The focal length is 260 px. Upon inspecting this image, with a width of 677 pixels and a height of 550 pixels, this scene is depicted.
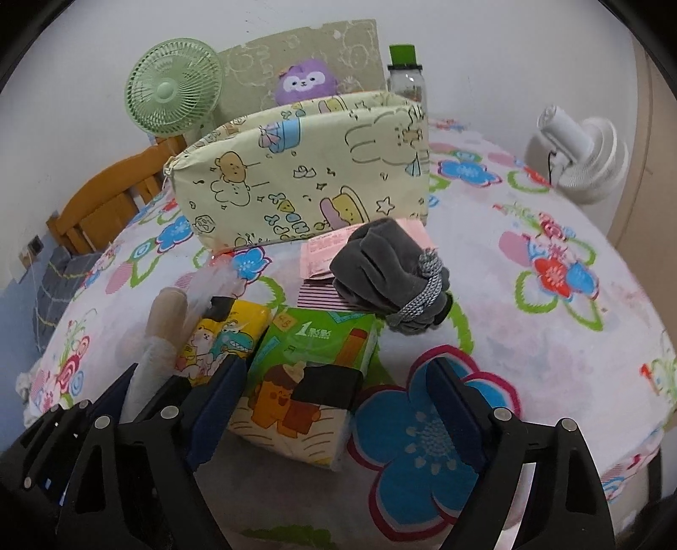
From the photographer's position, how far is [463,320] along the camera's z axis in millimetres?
135

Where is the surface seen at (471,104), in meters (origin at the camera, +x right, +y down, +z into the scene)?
(0.359, -0.492, 0.490)

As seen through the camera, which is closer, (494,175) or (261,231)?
(261,231)

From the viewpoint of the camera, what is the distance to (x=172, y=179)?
154 mm

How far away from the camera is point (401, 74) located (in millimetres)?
368

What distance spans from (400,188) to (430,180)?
0.361ft

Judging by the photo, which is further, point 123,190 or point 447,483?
point 123,190

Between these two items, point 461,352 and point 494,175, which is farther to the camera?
point 494,175

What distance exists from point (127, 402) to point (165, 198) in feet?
1.57

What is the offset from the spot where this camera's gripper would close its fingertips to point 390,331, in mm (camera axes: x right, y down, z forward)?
(28, -14, 11)

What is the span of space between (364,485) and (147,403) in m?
0.10

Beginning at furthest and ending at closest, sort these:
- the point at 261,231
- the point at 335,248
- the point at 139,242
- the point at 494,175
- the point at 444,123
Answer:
the point at 444,123
the point at 139,242
the point at 494,175
the point at 261,231
the point at 335,248

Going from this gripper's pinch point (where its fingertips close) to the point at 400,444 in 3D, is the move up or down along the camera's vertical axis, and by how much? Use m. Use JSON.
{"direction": "down", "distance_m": 0.032}

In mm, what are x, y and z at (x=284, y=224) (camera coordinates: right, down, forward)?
(-40, -51, 195)

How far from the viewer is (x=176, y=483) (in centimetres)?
4.1

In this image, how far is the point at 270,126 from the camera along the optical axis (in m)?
0.14

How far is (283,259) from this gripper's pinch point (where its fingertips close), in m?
0.10

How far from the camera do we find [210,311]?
0.14 metres

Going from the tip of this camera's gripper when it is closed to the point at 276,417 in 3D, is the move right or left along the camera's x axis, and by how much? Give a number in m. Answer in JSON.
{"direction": "left", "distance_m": 0.025}

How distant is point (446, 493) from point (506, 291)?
0.408 feet

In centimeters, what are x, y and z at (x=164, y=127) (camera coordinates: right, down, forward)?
(-34.0, -32.1, 35.5)

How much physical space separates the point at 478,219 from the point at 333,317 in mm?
163

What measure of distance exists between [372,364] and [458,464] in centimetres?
6.7

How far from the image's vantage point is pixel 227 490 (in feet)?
0.30

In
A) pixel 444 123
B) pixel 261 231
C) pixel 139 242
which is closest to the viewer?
pixel 261 231

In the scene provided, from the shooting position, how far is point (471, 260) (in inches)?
6.52

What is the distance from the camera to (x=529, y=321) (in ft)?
0.41
